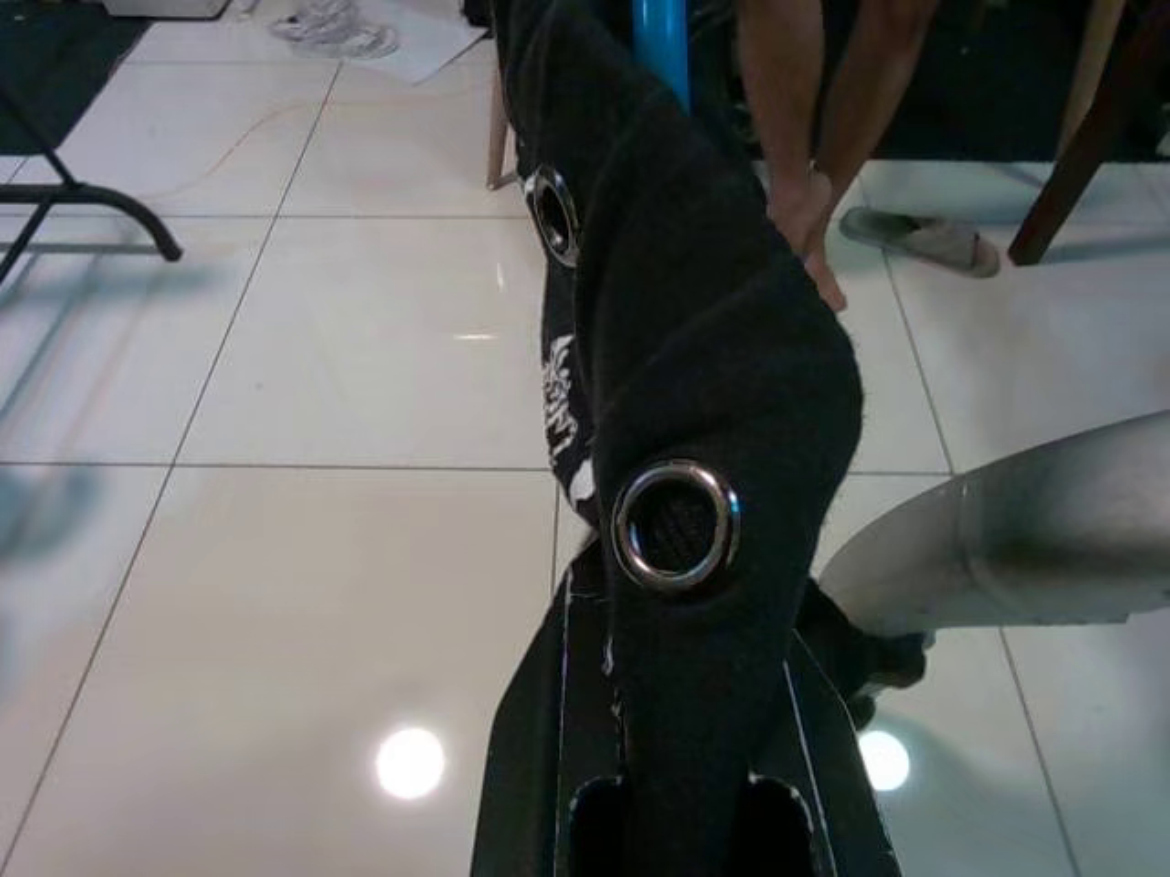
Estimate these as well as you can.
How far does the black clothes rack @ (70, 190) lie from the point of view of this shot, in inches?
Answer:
41.9 inches from the camera.
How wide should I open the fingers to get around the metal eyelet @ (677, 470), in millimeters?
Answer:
Best guess: 12 millimeters.
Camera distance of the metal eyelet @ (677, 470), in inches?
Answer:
It's 2.6 inches away.
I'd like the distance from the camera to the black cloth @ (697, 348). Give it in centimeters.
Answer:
7.1 centimeters.
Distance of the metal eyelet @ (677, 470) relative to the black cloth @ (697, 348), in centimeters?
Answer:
Approximately 1.3 centimeters.
